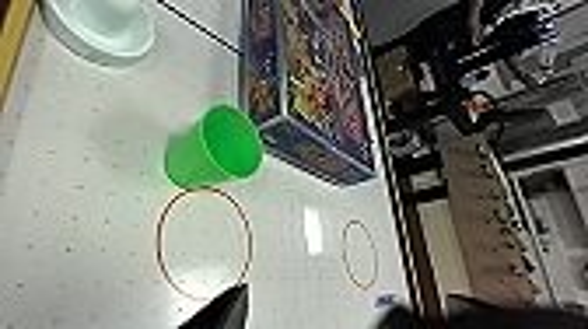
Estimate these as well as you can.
**Is the green cup's width under 12 centimetres? Write 1 for yes and 0 for no.**
1

